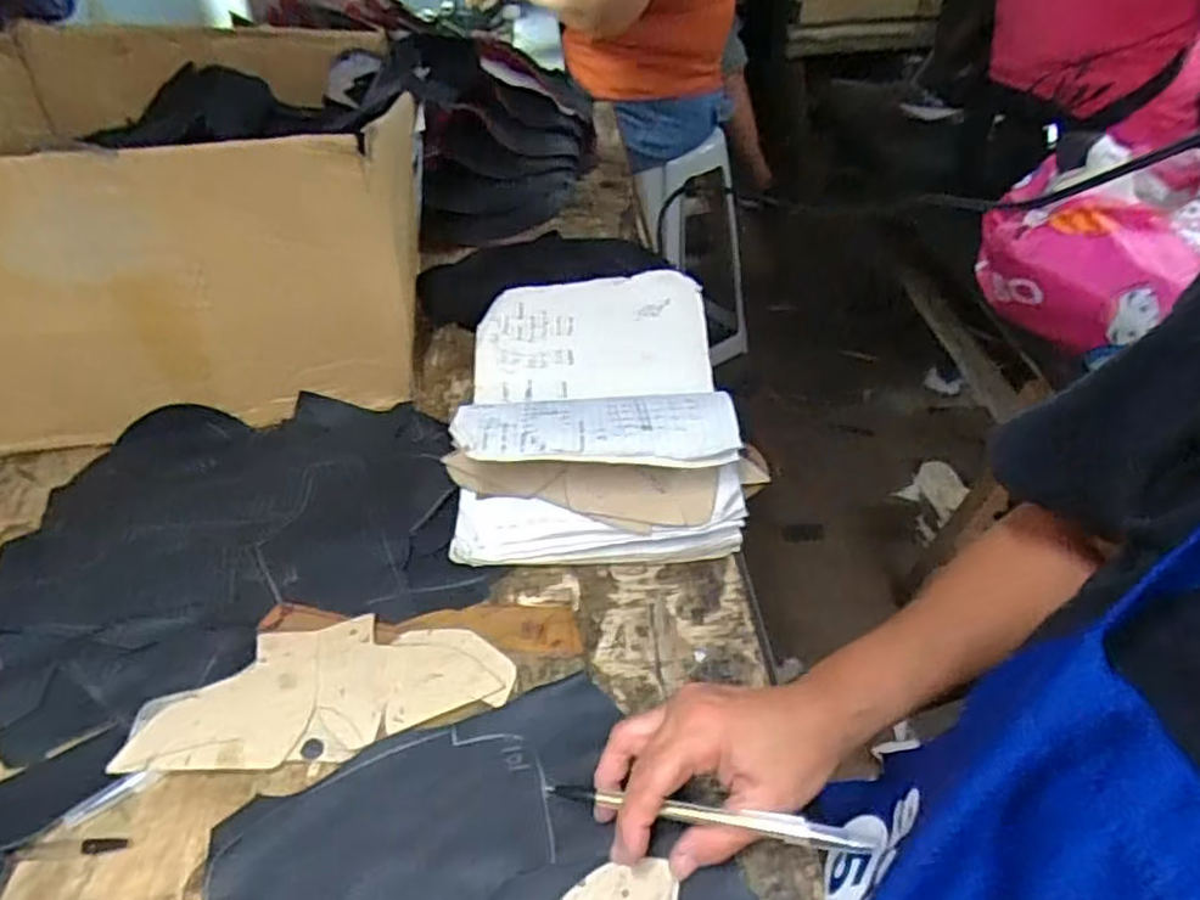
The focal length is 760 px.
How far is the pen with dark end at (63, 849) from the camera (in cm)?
39.3
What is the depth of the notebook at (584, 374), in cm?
59.9
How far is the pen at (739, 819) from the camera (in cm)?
35.8
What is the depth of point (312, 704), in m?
0.45
